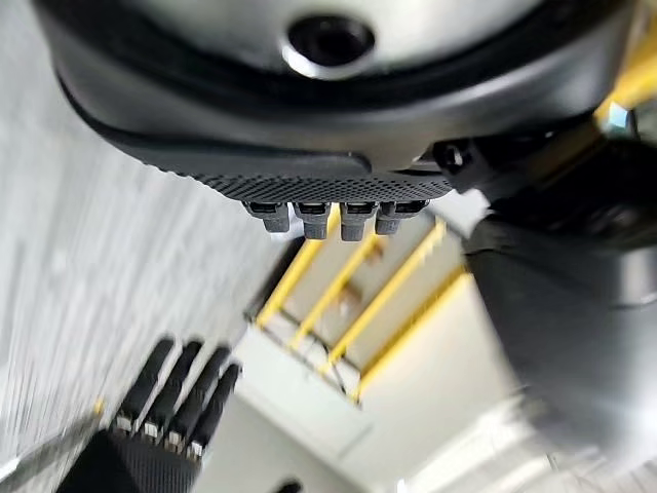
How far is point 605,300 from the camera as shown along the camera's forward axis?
90 mm

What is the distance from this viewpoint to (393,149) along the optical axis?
61 mm

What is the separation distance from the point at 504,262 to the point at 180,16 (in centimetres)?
11.1

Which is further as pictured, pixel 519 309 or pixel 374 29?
pixel 519 309

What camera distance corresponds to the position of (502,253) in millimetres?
110

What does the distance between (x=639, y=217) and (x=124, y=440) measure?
303mm

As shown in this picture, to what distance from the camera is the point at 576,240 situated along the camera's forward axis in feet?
0.289

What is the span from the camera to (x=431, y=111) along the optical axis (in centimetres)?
4.9

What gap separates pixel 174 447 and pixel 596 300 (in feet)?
0.892

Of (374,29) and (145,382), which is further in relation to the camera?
(145,382)

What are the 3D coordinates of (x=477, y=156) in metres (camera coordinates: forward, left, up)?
(0.070, -0.030, 0.023)

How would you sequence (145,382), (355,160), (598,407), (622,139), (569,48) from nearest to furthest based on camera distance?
1. (569,48)
2. (355,160)
3. (622,139)
4. (598,407)
5. (145,382)

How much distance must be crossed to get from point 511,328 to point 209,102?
131 mm

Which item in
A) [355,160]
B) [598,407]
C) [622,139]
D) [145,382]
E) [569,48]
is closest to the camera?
[569,48]

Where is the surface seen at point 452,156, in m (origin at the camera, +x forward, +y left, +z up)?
(0.069, -0.024, 0.023)

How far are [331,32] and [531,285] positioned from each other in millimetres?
102

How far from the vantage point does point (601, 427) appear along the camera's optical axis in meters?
0.121

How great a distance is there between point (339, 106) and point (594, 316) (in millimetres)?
101

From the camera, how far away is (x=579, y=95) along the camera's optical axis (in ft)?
0.160

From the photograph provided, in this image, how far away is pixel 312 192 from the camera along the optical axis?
3.89 inches

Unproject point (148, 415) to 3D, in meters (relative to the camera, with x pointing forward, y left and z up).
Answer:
(0.231, 0.146, -0.116)

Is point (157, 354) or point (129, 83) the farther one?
point (157, 354)

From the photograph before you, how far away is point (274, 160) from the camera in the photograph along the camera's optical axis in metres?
0.060
